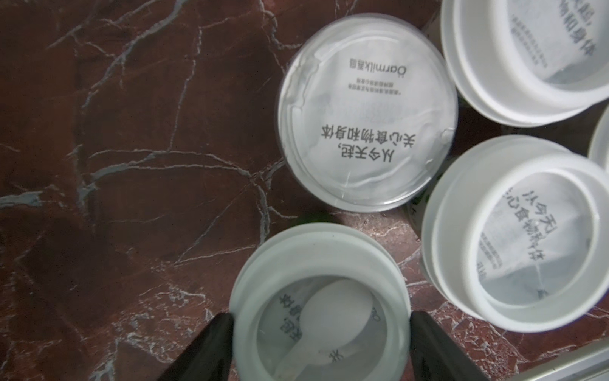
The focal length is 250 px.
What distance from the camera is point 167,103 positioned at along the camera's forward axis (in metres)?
0.152

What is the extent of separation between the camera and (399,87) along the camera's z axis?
0.096 m

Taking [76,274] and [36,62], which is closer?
[36,62]

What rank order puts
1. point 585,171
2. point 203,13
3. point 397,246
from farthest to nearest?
point 397,246, point 203,13, point 585,171

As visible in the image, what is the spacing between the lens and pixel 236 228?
167 mm

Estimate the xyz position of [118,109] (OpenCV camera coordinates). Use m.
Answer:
(-0.107, -0.044, 0.153)

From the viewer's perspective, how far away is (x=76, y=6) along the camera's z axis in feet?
0.465

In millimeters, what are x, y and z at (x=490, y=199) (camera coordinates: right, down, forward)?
(62, 3, 81)

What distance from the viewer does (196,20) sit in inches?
5.62

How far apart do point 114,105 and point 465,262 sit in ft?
0.627

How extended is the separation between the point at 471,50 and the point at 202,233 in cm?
16.4

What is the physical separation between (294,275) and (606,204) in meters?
0.114

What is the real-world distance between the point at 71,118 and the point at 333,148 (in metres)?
0.156

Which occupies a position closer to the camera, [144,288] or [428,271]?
[428,271]

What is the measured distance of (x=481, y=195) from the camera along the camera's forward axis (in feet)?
0.271

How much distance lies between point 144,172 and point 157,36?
0.073 m

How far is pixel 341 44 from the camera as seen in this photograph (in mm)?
92

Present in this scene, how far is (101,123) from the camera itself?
0.154 metres

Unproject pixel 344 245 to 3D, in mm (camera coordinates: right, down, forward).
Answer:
(15, 18, 92)

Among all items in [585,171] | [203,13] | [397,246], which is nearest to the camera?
[585,171]

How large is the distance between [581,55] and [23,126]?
27.0 centimetres

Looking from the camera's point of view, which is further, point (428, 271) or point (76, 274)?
point (76, 274)

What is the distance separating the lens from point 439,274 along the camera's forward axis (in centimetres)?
9.8
